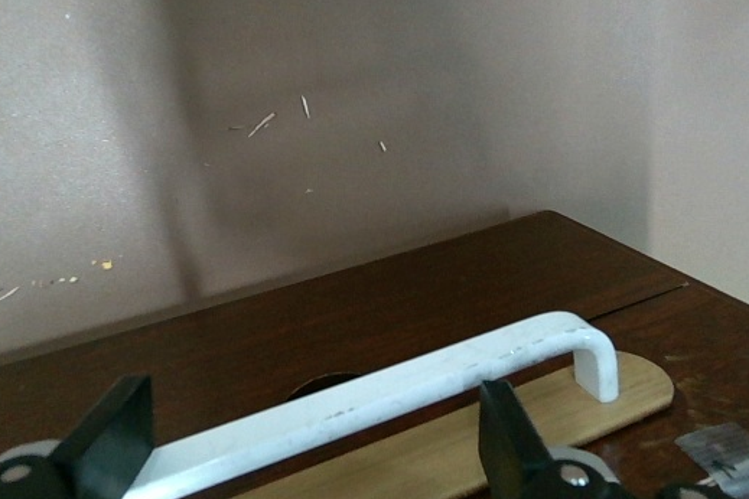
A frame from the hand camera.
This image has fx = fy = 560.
Gripper-to-white handle alignment offset, please.
Left: 1.1 in, then down: 0.2 in
What depth does the camera see the white handle at?
5.4 in
